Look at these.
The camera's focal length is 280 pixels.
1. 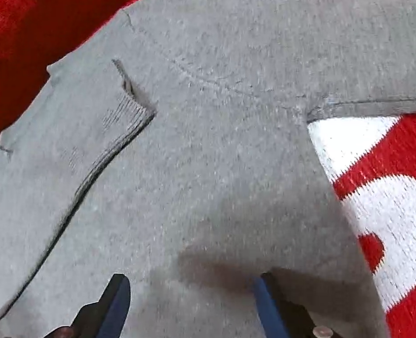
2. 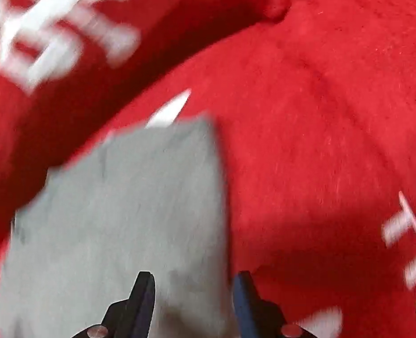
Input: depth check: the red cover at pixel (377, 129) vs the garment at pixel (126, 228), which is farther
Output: The garment
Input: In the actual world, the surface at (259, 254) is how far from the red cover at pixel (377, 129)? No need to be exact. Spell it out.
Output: Eleven centimetres
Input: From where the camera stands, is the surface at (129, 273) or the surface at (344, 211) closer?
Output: The surface at (344, 211)
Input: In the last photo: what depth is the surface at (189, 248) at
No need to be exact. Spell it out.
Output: Seventeen centimetres
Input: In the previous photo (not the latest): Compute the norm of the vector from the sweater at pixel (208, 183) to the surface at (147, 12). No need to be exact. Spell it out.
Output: Sixteen centimetres
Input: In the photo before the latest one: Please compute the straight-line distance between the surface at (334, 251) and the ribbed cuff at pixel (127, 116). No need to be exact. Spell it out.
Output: Fifteen centimetres
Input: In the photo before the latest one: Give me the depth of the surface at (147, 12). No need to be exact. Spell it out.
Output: Twenty-one centimetres
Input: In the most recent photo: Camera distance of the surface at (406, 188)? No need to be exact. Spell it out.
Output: Thirteen centimetres
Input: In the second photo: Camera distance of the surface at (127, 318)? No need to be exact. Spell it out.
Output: Eight centimetres
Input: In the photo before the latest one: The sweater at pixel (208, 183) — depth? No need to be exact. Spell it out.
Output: Fifteen centimetres
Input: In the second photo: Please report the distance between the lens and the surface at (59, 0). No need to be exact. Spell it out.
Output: Seventeen centimetres
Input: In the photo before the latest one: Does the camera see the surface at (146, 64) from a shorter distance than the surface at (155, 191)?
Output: Nope
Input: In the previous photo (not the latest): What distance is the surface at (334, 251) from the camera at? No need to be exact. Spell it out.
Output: Eleven centimetres
